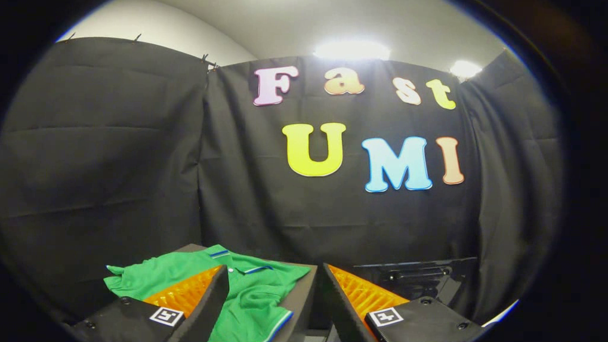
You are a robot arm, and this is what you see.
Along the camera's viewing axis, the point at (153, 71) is 67.9 cm out.
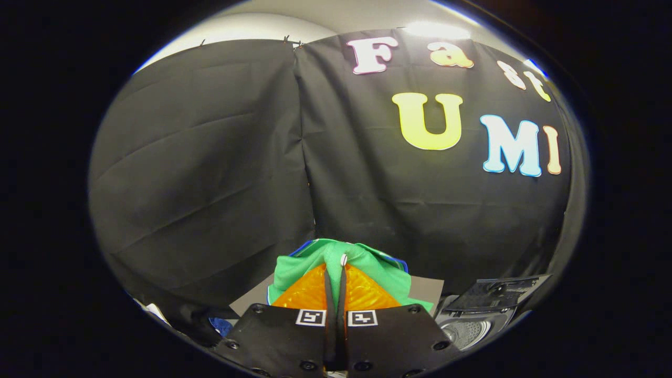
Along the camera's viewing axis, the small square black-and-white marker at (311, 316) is 6.2 cm out.
